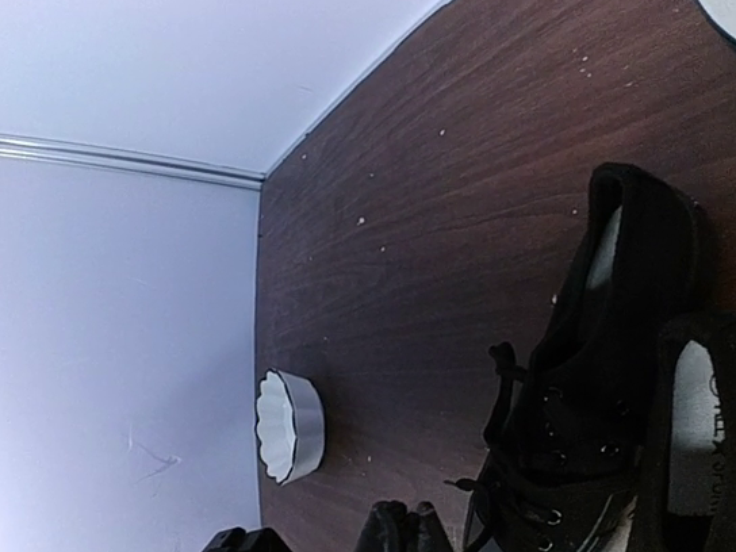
please estimate depth for pixel (674, 60)
[cm] Roughly is fine. 19cm
Please compute the straight-line distance between pixel (263, 521) and pixel (463, 244). [cm] Roughly is fine. 61cm
Which is closer: pixel (732, 328), pixel (478, 217)? pixel (732, 328)
Need to know if pixel (325, 410) is further from the camera than pixel (463, 244). Write 1 for yes and 0 for no. 1
